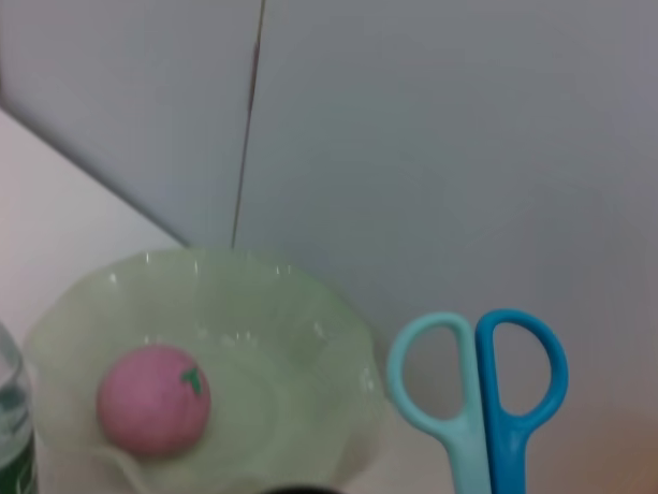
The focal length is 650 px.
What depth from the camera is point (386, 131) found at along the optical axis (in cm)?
39.8

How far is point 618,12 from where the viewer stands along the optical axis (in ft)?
0.969

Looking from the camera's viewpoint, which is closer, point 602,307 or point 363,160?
point 602,307

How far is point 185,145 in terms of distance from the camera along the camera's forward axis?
0.539 m

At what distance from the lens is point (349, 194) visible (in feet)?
1.425

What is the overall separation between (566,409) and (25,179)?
520mm

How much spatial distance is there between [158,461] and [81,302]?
0.405 feet

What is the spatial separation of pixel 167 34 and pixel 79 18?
127 millimetres

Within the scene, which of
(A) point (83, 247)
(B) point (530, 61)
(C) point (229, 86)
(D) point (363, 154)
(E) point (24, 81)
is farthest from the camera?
(E) point (24, 81)

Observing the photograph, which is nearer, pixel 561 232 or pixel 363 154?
pixel 561 232

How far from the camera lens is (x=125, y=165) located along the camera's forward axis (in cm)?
61.0

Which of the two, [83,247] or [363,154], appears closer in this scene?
[363,154]

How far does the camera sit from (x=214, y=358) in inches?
18.63

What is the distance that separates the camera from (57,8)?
1.977ft

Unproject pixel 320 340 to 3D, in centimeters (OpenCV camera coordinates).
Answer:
(-0.6, 6.6, 45.8)

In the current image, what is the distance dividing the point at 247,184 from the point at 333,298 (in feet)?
0.368

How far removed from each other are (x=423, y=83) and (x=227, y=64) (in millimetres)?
169

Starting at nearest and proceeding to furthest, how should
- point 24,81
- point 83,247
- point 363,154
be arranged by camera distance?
point 363,154
point 83,247
point 24,81

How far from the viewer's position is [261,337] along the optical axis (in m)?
0.481

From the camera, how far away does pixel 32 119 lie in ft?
2.309

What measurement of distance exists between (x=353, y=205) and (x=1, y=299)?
0.274 m

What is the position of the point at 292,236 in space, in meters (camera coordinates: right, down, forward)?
(-0.027, -0.008, 0.485)

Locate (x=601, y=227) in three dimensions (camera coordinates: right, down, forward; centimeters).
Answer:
(13.8, -1.0, 33.1)
